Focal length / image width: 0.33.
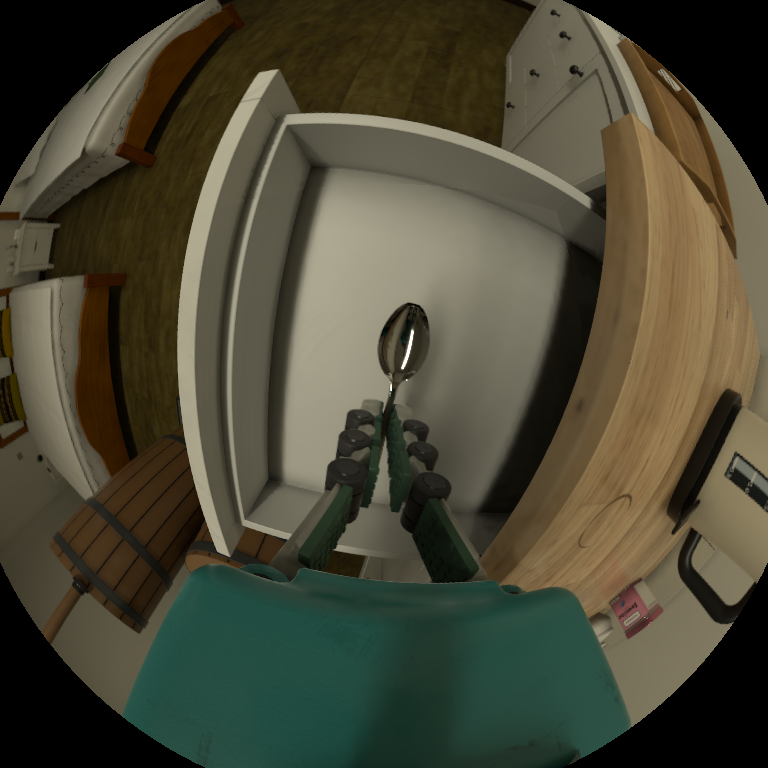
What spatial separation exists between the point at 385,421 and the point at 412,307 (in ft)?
0.227

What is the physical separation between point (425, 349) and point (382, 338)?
2.5 centimetres

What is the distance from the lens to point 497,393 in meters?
0.252

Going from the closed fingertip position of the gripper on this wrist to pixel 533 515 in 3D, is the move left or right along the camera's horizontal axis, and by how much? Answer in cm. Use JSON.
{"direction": "right", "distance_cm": 10.3}

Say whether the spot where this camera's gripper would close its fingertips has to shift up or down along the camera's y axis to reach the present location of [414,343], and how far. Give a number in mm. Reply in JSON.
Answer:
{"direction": "up", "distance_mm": 51}

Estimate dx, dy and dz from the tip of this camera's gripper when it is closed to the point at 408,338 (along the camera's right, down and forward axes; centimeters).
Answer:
(1.4, -5.4, 0.0)

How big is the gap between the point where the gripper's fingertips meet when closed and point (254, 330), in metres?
0.136

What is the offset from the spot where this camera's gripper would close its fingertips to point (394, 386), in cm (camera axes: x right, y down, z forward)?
(0.6, -2.6, -0.3)

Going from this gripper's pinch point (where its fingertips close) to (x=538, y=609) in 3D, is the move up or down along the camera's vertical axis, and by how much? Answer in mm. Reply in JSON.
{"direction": "down", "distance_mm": 17}

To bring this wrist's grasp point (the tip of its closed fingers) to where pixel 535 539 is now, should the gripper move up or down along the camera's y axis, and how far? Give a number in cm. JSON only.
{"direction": "down", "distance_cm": 7.7}

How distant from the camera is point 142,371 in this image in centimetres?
102.3

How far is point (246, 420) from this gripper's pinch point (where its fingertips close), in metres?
0.138

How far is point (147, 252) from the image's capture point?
32.21 inches

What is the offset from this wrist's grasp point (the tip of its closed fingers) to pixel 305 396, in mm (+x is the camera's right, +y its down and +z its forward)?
(-81, -14, 106)

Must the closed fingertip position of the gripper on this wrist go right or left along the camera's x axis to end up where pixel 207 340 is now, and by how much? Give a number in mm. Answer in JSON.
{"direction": "left", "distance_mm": 120}

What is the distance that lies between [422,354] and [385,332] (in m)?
0.025

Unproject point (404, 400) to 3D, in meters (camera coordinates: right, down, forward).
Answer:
(0.021, 0.016, 0.254)

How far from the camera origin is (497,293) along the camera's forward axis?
221mm

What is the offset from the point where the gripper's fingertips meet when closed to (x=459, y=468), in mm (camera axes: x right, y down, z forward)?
(89, 72, 134)

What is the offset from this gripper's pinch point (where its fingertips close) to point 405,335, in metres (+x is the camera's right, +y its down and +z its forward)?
(0.012, -0.055, -0.001)
